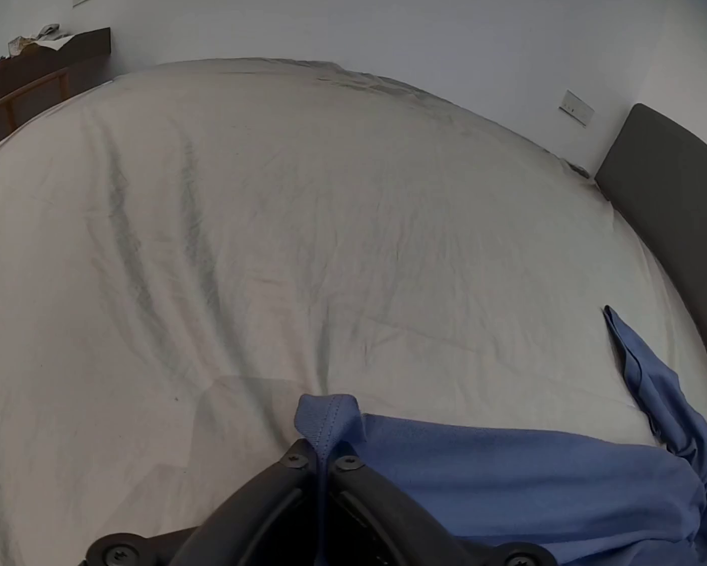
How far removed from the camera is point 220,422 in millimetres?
95

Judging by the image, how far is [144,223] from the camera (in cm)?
15.6

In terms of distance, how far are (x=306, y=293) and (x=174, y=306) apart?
0.069 metres

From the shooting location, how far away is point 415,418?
0.388 feet

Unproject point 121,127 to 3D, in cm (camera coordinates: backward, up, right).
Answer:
(-26.9, 22.7, -30.7)

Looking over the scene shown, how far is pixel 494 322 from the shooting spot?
6.86 inches

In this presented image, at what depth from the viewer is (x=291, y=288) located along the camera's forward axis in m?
0.150

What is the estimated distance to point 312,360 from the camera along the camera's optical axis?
125 millimetres

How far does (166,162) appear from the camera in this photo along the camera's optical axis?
0.214 m

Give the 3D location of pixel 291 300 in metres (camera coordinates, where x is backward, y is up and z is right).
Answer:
(-0.145, -0.009, -0.032)

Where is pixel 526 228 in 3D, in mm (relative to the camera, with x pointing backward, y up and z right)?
(-296, 67, 202)

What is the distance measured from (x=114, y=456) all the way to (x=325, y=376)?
9.8cm

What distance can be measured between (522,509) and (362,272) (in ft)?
0.526

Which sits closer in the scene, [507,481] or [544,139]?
[507,481]

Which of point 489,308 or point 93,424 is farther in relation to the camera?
point 489,308

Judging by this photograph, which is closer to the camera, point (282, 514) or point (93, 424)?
point (282, 514)

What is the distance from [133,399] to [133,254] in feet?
0.302

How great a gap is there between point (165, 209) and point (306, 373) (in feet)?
0.503

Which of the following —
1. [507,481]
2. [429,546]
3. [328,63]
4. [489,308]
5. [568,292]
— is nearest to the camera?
[429,546]

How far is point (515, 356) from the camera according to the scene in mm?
160

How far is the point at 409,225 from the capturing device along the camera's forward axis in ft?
0.727

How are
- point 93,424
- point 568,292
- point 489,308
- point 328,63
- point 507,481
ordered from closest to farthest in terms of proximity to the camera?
point 93,424, point 507,481, point 489,308, point 568,292, point 328,63

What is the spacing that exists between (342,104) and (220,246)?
0.434 meters
